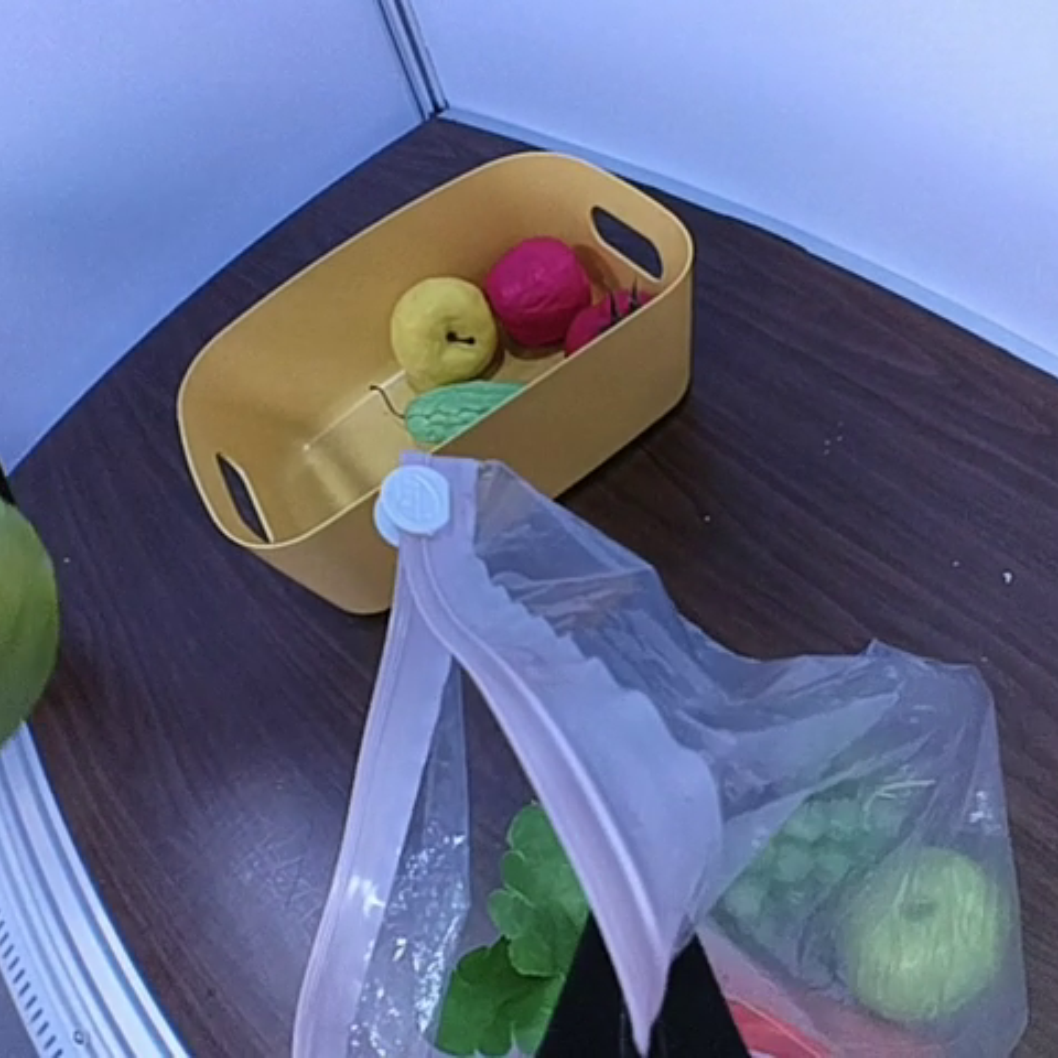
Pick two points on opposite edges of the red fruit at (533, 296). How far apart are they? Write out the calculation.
Real size ≈ 6.4 cm
Edge pixels: (500, 317), (580, 267)
Apparent size = √((580 − 500)² + (317 − 267)²) = 94 px
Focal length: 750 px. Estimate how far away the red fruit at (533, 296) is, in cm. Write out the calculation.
Depth = focal length × real size ÷ apparent size = 750 × 6.4 ÷ 94 = 51.1 cm
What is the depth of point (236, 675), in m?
0.438
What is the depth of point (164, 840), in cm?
38.4
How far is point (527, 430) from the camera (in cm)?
38.6
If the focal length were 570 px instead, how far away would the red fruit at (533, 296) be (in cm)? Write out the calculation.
Depth = focal length × real size ÷ apparent size = 570 × 6.4 ÷ 94 = 38.8 cm
